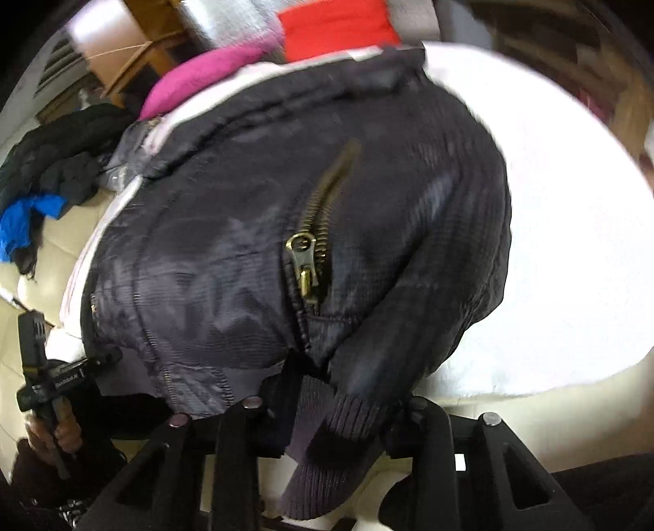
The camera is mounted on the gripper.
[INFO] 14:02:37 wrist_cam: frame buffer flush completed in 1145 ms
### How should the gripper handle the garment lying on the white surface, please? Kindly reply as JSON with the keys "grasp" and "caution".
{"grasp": "pinch a fold of the fabric gently and lift slowly", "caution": "avoid snagging or pulling on the zip"}

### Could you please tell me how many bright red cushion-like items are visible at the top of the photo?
There is one bright red cushion-like item.

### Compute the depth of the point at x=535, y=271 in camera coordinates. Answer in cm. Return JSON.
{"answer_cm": 12.8}

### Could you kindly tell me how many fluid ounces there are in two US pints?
Two US pints equal 32 US fluid ounces.

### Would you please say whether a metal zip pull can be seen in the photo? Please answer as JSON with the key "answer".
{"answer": "yes"}

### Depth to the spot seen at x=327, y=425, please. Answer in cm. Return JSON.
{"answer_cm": 8.5}

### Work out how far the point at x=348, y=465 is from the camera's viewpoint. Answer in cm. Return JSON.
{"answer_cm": 7.7}

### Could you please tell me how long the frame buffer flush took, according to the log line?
1145 ms

